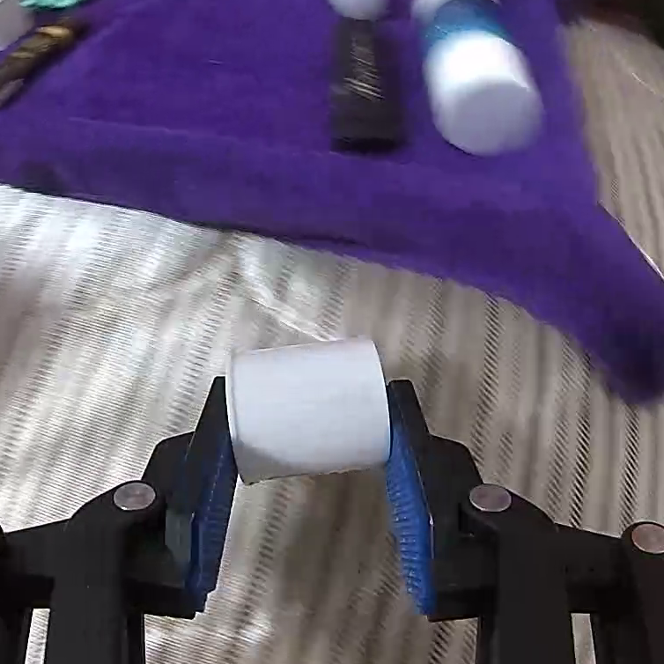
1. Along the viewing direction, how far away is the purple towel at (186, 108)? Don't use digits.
twenty-one centimetres
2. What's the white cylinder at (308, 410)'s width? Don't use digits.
three centimetres
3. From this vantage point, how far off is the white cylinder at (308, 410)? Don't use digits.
ten centimetres
